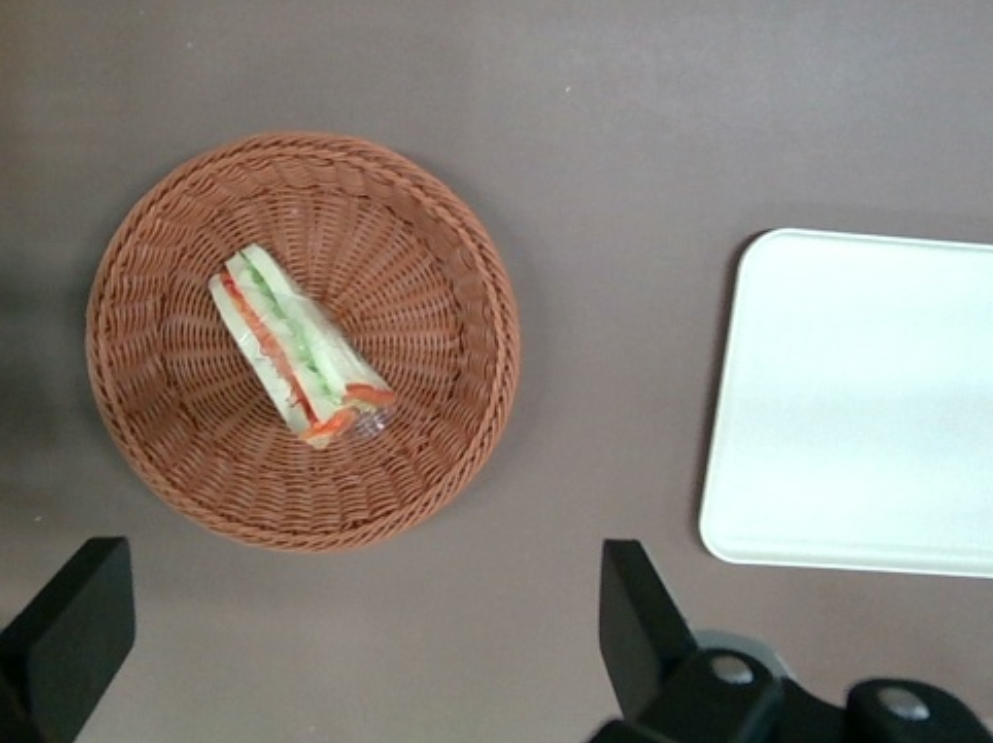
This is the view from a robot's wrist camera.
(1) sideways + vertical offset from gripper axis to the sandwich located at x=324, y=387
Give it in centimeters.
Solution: 5.0 to the left and 5.5 down
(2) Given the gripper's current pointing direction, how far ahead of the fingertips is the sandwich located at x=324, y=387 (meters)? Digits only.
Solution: 0.308
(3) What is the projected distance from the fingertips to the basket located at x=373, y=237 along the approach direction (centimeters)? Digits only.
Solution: 41.2
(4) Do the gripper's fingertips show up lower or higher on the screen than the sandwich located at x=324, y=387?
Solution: lower
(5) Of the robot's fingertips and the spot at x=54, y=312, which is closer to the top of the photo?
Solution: the spot at x=54, y=312
